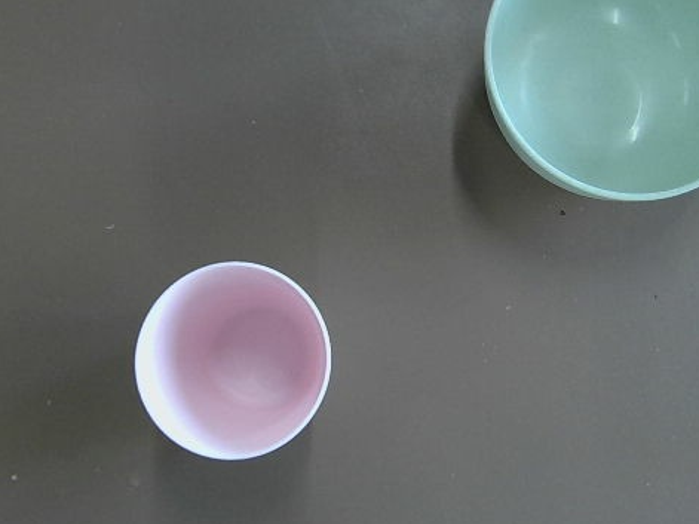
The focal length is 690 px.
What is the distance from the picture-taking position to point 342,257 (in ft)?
1.167

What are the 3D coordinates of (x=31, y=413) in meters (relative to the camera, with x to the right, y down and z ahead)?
(-0.159, 0.076, 0.348)

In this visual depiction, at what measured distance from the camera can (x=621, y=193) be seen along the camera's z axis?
0.300 m

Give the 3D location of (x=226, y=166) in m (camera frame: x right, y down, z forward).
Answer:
(-0.064, -0.049, 0.361)

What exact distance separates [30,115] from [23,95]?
0.011m

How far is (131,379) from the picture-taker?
34.9 cm

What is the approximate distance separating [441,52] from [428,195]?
0.254 ft

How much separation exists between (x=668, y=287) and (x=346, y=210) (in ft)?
0.570

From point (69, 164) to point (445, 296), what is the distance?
8.11 inches

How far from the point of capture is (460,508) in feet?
1.122

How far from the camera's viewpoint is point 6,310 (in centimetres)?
35.3

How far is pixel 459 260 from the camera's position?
0.355 meters

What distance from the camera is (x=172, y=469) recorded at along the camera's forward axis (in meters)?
0.345

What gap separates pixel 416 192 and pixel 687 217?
14.5 cm

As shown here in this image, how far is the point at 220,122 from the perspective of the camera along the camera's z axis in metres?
0.363

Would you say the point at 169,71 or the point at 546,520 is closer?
the point at 546,520

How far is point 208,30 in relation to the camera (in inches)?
14.50

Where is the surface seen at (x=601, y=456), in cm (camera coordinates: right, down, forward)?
(12.9, 10.0, 34.4)

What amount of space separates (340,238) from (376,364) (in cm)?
6.8
